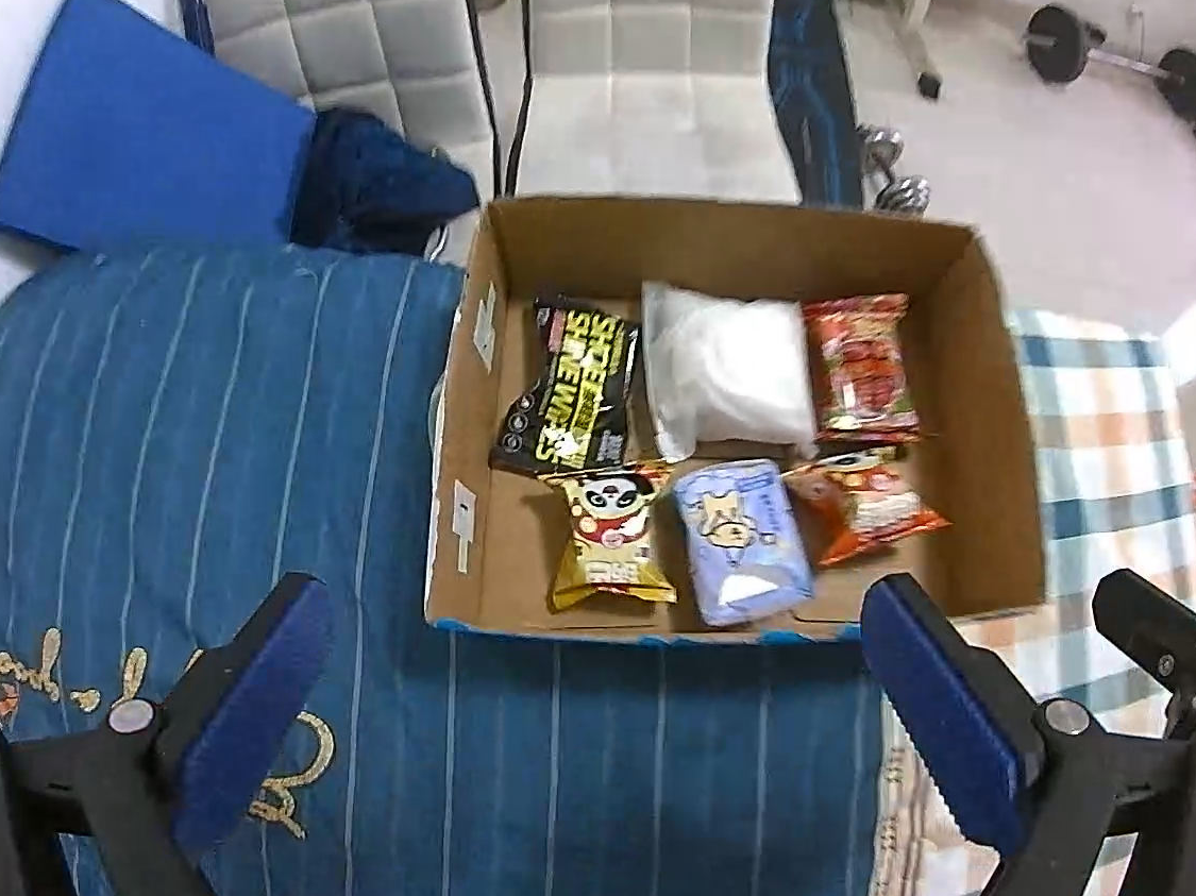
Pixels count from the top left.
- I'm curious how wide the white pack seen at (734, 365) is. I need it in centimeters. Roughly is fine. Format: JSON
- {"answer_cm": 10}
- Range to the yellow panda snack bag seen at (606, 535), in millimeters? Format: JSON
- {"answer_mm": 363}
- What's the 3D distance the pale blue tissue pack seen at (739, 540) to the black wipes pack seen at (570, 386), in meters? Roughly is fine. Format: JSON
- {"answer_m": 0.15}
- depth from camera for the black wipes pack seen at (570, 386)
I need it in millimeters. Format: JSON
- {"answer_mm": 423}
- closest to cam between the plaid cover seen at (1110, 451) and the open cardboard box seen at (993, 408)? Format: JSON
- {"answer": "open cardboard box"}
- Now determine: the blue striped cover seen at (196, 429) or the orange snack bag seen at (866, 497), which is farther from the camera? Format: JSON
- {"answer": "blue striped cover"}
